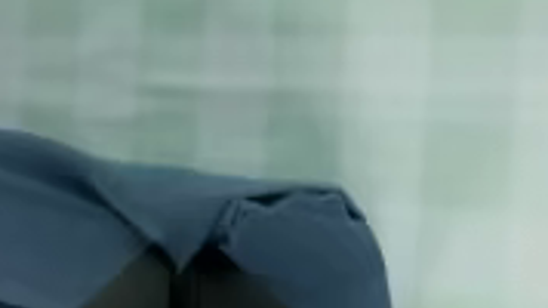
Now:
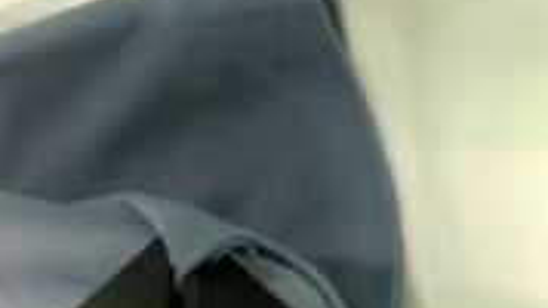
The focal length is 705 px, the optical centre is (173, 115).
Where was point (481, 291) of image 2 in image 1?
[441, 295]
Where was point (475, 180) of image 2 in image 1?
[450, 225]
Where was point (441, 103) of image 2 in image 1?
[438, 178]
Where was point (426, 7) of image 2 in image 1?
[440, 123]
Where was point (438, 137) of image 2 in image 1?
[433, 197]
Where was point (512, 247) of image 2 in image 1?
[464, 268]
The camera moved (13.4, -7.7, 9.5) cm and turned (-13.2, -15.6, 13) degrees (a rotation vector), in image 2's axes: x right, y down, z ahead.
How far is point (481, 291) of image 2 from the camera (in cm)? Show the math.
Match in image 1: (441, 295)
Lens distortion: small
Without the rotation = (441, 295) rotated by (13.2, 15.6, -13) degrees = (703, 48)
Disparity in y = 48 - 291 = -243 px
Pixels from centre = 48 - 115 = -67 px
Depth = (focal length * move down - pixels from centre * move ahead) / disparity = (705 * (-7.7) - (-67) * 9.5) / (-243) = (-5428.5 - (-636.5)) / (-243) = -4792 / (-243) = 19.7 cm
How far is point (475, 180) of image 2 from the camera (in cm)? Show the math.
Match in image 1: (450, 225)
Lens distortion: small
Without the rotation = (450, 225) rotated by (13.2, 15.6, -13) degrees = (707, -34)
Disparity in x = 707 - 475 = 232 px
Pixels from centre = 707 - 173 = 534 px
Depth = (focal length * move right - pixels from centre * move ahead) / disparity = (705 * 13.4 - 534 * 9.5) / 232 = (9447 - 5073) / 232 = 4374 / 232 = 18.9 cm
